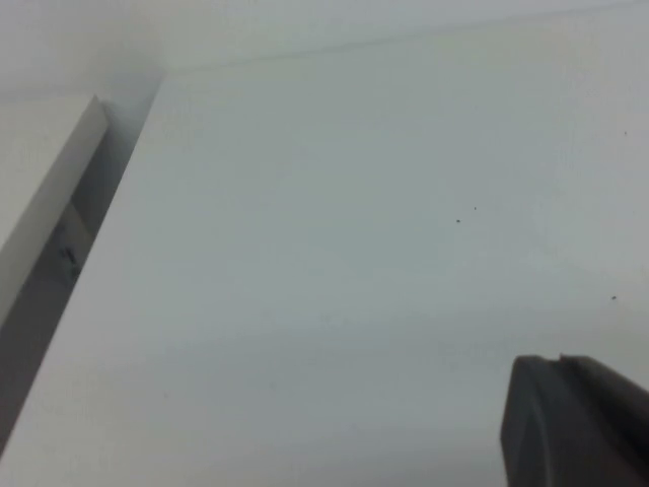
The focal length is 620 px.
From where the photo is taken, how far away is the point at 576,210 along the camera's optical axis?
0.331 metres

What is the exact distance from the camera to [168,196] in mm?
412

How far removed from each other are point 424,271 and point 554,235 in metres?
0.069

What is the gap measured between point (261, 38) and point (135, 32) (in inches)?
4.53

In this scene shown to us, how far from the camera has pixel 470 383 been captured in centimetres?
26.1

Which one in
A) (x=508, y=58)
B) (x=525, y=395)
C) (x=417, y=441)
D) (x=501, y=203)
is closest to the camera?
(x=525, y=395)

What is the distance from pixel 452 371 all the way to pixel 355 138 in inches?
8.19

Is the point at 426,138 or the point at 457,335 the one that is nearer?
the point at 457,335

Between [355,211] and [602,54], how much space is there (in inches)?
9.20

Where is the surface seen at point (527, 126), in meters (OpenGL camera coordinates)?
(0.129, 0.079, -0.400)

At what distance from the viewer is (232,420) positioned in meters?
0.268

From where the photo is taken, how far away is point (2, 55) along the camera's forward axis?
22.97 inches

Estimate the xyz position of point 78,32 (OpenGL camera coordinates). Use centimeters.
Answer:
(-22.6, 19.7, -56.6)

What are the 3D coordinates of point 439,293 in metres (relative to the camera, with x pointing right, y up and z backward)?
(0.055, -0.022, -0.302)

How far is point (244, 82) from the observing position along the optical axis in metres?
0.522

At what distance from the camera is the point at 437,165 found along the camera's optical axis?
1.262ft

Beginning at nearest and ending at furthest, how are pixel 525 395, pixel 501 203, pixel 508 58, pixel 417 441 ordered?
pixel 525 395 → pixel 417 441 → pixel 501 203 → pixel 508 58

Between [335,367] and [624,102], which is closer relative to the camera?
[335,367]

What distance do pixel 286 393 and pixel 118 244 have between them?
16.8 cm

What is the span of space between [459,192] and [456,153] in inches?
1.60

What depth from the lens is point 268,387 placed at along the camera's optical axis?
0.912 feet

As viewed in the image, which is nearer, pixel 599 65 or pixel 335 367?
pixel 335 367

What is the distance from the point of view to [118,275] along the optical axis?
1.173 feet
